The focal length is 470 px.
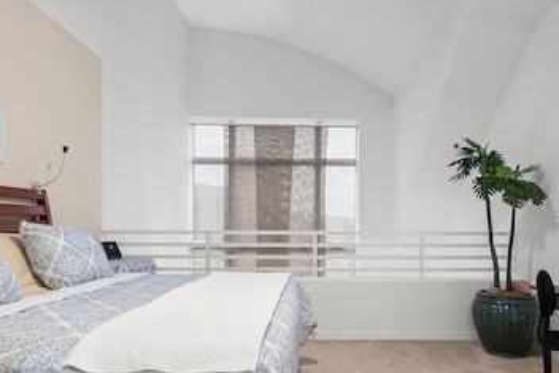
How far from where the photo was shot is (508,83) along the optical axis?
15.0 feet

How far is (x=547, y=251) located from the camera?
3.63 metres

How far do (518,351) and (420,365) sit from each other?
84cm

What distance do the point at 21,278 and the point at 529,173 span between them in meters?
3.84

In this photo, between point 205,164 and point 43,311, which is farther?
point 205,164

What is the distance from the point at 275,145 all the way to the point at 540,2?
436 cm

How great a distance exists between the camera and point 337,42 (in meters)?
6.48

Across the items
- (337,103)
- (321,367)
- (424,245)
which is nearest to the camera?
(321,367)

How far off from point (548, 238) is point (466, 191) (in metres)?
1.86

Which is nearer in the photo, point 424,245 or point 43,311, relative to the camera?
point 43,311

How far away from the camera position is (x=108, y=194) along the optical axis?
15.0 ft

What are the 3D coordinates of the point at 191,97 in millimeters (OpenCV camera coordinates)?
(-1290, -1301, 7345)

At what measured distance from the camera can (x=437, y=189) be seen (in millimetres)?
5779

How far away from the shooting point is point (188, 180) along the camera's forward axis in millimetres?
7401

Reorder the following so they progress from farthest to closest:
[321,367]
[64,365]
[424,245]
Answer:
[424,245] > [321,367] > [64,365]

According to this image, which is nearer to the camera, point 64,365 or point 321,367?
point 64,365

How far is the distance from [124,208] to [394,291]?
111 inches

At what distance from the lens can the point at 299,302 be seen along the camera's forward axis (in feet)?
8.76

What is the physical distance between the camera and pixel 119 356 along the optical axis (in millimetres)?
1276

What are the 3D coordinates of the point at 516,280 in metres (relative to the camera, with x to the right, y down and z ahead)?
(2.12, 0.84, 3.95)

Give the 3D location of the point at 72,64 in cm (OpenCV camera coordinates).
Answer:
(-159, -93, 391)

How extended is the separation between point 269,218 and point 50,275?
483 centimetres

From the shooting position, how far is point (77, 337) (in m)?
1.47
